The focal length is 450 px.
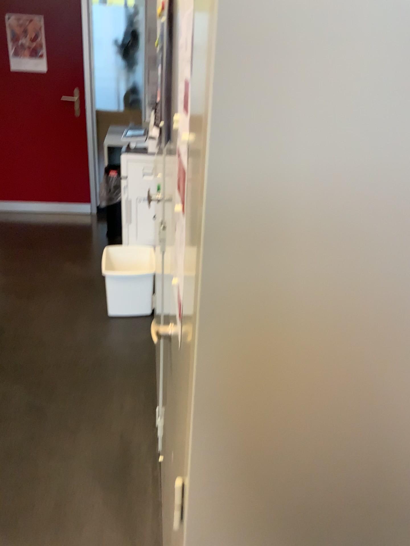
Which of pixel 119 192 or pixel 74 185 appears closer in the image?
pixel 119 192

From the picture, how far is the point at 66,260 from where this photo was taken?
3391 millimetres

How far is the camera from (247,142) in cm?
37

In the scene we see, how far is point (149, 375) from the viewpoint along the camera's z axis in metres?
2.25

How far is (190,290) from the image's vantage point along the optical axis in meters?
0.52

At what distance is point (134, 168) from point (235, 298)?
9.76 feet

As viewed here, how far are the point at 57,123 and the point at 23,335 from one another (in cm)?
236

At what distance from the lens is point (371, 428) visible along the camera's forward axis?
526 mm

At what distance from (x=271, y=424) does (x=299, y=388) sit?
57 mm

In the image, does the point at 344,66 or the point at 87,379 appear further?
the point at 87,379

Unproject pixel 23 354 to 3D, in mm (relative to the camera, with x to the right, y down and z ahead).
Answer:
(-941, 454, 2363)

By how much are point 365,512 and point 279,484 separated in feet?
0.50

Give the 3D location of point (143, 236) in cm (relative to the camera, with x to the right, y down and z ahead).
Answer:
(-42, -21, 311)

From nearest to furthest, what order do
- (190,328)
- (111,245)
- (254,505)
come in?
1. (190,328)
2. (254,505)
3. (111,245)

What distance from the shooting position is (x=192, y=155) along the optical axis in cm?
52

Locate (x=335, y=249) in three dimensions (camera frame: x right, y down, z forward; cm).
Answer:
(12, -2, 42)

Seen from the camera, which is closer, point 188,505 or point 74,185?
point 188,505

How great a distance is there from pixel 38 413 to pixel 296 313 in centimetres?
185

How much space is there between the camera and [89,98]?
161 inches

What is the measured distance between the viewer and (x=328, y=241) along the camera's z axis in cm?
42

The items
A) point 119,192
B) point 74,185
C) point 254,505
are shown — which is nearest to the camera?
point 254,505

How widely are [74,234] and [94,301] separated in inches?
45.2

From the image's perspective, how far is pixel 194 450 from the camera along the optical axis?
0.50 metres
